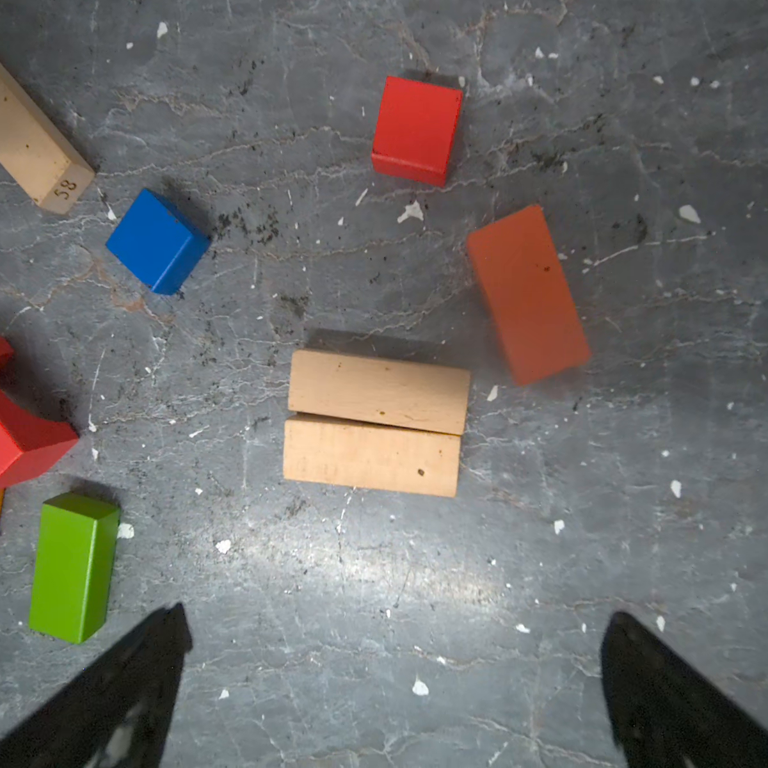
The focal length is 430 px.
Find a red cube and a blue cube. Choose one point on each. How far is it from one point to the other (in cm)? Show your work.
Red cube: pixel (421, 107), depth ≈ 16.5 cm
Blue cube: pixel (157, 244), depth ≈ 18.2 cm
Difference in the image plane ≈ 11.8 cm
Depth difference = 18.2 - 16.5 = 1.7 cm
Distance = sqrt(difference in the image plane^2 + depth difference^2) = sqrt(11.8^2 + 1.7^2) = 11.9 cm
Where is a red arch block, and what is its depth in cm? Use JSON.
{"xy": [7, 446], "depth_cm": 18.4}
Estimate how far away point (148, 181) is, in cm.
19.6
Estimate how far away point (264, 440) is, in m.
0.20
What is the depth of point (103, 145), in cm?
19.7
